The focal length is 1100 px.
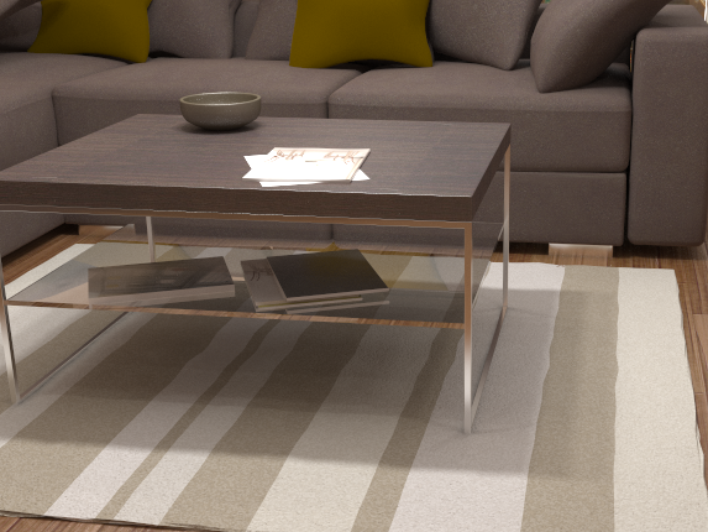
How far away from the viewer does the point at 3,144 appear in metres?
3.67

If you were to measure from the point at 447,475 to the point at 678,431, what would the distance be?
56 centimetres

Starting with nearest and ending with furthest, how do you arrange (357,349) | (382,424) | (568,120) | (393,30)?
1. (382,424)
2. (357,349)
3. (568,120)
4. (393,30)

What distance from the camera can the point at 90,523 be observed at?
2175 millimetres

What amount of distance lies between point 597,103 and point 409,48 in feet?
2.94

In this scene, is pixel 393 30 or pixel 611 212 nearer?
pixel 611 212

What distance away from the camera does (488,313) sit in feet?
10.5

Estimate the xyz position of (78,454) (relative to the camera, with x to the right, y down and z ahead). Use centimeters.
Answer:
(-60, 41, 244)

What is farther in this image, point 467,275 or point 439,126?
point 439,126

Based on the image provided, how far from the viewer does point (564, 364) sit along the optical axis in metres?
2.82

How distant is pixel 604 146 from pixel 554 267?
43 cm

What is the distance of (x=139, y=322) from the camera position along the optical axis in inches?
127

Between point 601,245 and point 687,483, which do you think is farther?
point 601,245

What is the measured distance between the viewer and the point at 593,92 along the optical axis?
3.64 metres

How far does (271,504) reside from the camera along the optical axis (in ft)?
7.22

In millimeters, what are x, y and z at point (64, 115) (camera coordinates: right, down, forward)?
(-1012, -528, 3976)

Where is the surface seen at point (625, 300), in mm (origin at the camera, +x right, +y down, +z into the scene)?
(826, 103, 3275)

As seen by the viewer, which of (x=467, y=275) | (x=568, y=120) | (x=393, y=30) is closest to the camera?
(x=467, y=275)

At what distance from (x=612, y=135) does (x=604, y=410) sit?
129 centimetres

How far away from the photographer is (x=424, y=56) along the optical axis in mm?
4158

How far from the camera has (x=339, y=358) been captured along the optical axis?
2910 mm

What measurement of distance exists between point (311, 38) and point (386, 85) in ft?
1.73

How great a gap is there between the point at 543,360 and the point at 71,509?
1245mm
